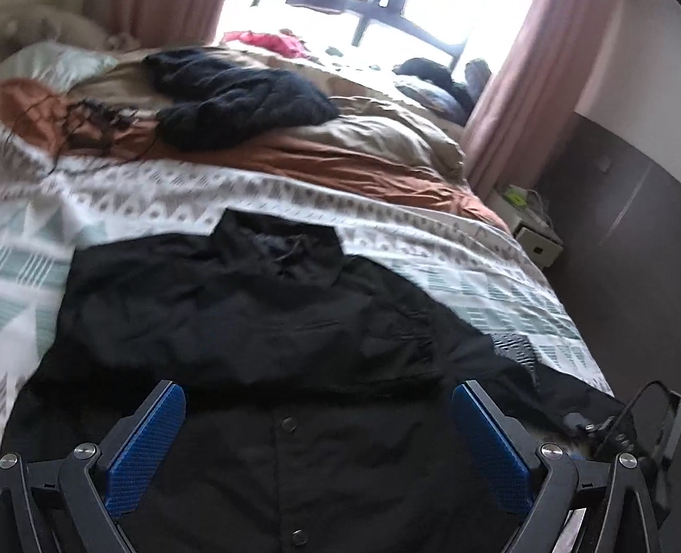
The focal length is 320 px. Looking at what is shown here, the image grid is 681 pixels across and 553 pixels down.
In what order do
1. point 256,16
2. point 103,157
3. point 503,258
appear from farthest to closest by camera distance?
point 256,16
point 503,258
point 103,157

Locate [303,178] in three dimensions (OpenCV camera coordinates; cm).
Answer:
(-8.0, -21.9, 68.4)

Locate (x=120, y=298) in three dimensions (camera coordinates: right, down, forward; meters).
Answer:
(-0.240, 0.022, 0.290)

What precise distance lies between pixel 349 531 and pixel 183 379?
202mm

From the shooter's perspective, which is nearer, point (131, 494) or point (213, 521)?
point (131, 494)

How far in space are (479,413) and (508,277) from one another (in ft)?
2.414

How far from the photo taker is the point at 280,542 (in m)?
0.186

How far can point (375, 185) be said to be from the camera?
0.788 metres

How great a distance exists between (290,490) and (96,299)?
27.7cm

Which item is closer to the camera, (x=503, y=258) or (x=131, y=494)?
(x=131, y=494)

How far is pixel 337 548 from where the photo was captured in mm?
193

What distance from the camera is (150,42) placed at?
3.009 feet

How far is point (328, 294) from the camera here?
41.5cm

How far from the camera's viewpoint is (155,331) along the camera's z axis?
274 millimetres

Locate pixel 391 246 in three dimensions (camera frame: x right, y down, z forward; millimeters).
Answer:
(101, -60, 626)

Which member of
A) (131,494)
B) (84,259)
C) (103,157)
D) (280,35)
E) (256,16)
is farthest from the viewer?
(256,16)

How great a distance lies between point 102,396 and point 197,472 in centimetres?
11.1

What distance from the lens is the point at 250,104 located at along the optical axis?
654mm

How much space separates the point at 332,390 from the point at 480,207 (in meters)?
0.875

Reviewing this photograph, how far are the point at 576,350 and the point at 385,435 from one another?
64.2 centimetres

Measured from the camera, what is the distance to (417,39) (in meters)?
1.928

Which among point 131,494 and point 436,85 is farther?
point 436,85

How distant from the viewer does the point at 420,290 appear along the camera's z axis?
1.674ft
